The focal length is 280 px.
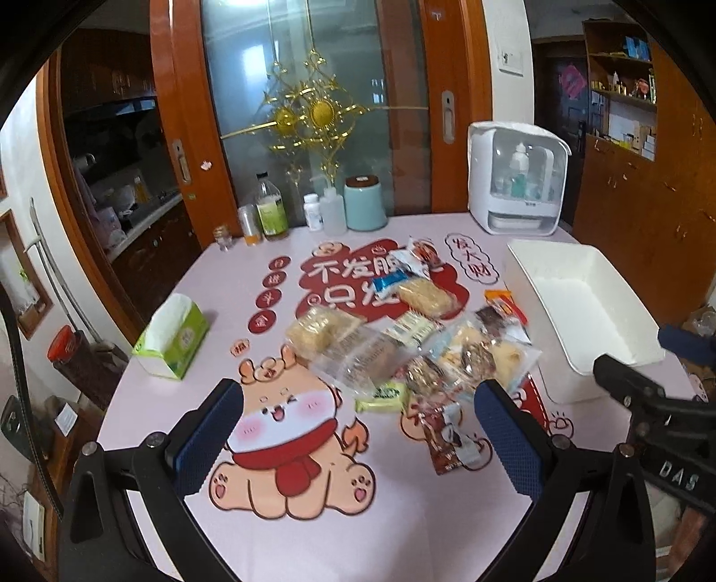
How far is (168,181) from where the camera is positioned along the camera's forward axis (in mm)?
1773

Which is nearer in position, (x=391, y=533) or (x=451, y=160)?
(x=391, y=533)

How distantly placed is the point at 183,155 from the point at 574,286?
111.0 centimetres

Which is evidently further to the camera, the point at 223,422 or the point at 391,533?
the point at 391,533

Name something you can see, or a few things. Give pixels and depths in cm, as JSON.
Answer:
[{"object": "white cabinet", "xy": [519, 179], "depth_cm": 57.0}, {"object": "teal canister", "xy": [365, 202], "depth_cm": 66.4}, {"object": "green tissue box", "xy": [177, 338], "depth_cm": 38.9}, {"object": "brown sachet", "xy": [445, 441], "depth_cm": 27.2}, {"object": "green bar", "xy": [385, 396], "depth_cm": 32.8}, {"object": "empty white bin", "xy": [582, 309], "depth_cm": 40.9}]

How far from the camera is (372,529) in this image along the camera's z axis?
0.216m

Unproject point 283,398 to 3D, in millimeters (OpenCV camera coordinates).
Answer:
(-101, 132, 358)

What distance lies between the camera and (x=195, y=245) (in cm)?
177.3

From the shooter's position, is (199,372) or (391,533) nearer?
(391,533)

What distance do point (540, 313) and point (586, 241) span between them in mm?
2134

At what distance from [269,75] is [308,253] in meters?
0.525

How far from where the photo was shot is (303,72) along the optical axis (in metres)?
0.533

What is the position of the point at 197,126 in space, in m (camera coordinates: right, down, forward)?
(-0.457, -0.510, 0.575)

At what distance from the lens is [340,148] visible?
0.685 m

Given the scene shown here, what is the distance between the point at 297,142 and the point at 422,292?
0.553m

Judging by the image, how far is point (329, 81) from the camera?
556 mm

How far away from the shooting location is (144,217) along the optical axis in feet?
4.220

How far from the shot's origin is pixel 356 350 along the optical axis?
1.158 ft
